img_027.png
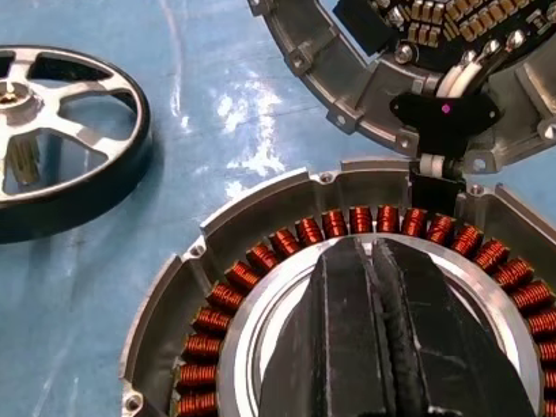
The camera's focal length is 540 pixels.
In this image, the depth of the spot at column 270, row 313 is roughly 0.11 metres.
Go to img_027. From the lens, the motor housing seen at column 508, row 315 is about 0.10 metres away.
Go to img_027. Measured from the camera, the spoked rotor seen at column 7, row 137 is 0.16 metres away.
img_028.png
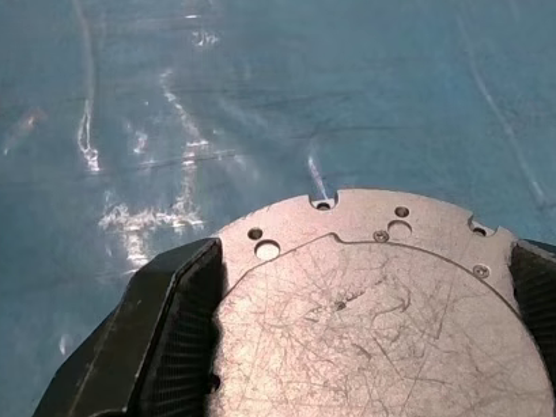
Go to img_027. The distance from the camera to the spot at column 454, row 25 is 0.11 metres.
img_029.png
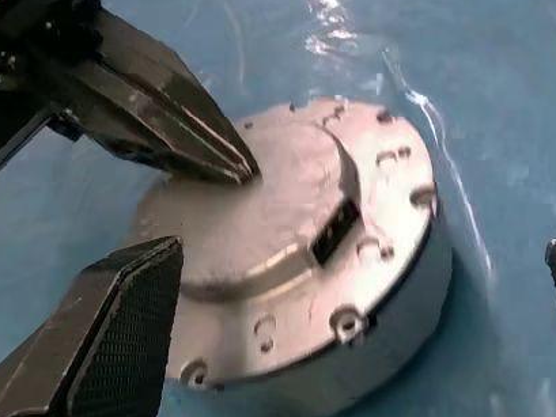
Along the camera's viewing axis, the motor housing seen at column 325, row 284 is 0.11 metres out.
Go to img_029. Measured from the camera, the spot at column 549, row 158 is 0.17 metres away.
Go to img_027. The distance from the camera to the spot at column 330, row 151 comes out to 0.18 metres.
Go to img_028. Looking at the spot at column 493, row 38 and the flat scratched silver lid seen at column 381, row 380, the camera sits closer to the flat scratched silver lid seen at column 381, row 380.
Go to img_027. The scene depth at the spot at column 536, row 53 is 0.10 metres.
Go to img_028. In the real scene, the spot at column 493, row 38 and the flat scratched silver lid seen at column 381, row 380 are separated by 0.18 metres, point to point.
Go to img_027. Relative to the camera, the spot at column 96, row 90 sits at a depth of 0.19 metres.
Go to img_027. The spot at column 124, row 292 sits 0.15 metres from the camera.
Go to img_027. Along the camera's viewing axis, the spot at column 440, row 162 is 0.12 metres out.
